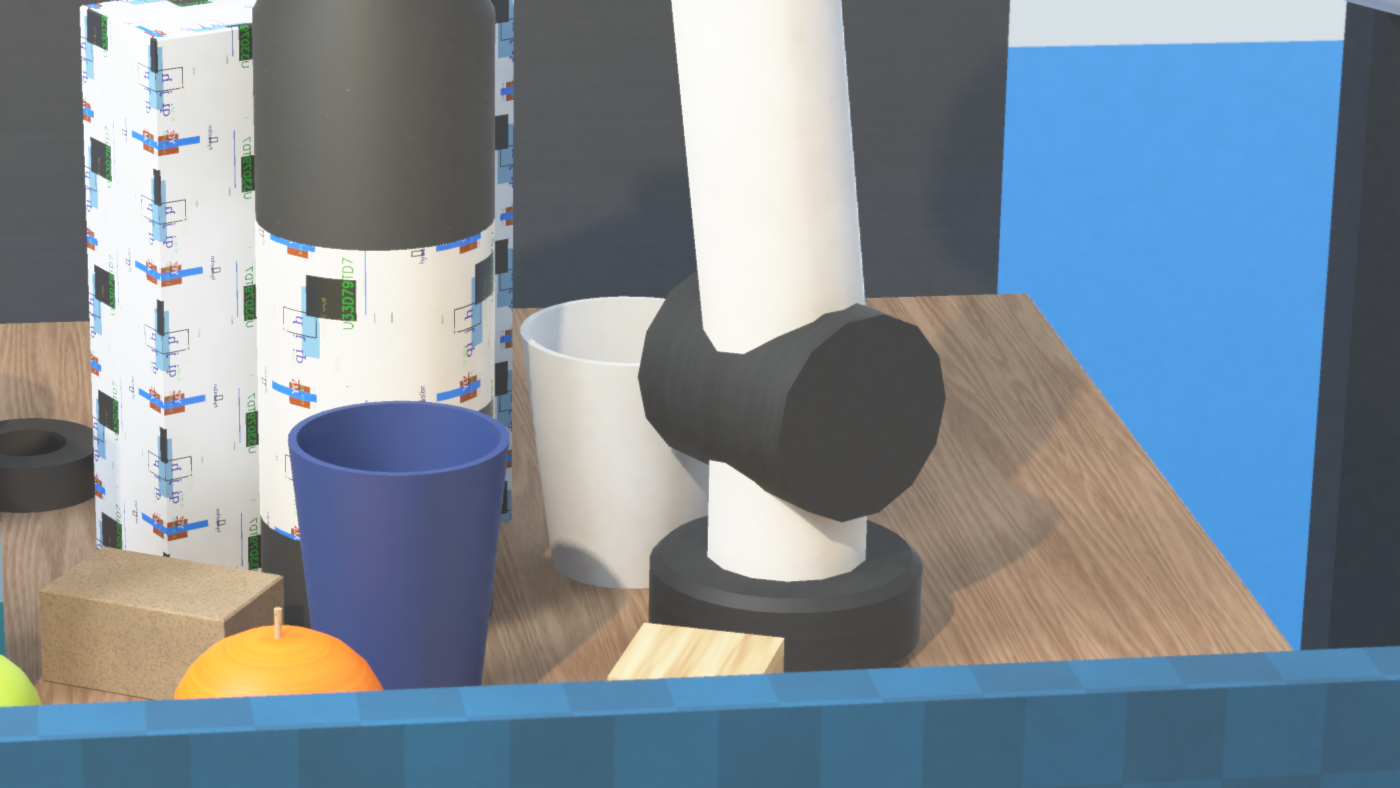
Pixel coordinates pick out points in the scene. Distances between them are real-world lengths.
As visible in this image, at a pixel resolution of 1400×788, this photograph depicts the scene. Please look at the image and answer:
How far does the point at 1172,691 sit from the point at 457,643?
50.3cm

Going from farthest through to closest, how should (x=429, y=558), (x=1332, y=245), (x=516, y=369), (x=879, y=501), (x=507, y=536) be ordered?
(x=1332, y=245) → (x=516, y=369) → (x=507, y=536) → (x=879, y=501) → (x=429, y=558)

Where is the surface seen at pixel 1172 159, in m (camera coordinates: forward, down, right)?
(5.672, -0.321, 0.646)

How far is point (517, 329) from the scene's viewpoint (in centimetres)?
189.9

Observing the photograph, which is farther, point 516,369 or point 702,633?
point 516,369

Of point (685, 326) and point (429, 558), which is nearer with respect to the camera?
point (429, 558)

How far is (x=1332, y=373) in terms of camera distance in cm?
303.2

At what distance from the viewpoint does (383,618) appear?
1.421m

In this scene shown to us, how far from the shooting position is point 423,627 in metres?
1.424

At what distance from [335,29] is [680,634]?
0.246 meters

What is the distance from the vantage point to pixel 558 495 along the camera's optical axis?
1596 mm

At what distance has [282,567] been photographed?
1542 millimetres

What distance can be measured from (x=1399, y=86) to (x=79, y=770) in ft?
6.936

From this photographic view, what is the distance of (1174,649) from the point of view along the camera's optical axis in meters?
1.553

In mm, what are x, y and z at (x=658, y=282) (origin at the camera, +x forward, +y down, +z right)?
(2050, -55, -21)

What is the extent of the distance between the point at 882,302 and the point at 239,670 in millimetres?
652

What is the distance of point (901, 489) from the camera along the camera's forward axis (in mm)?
1513
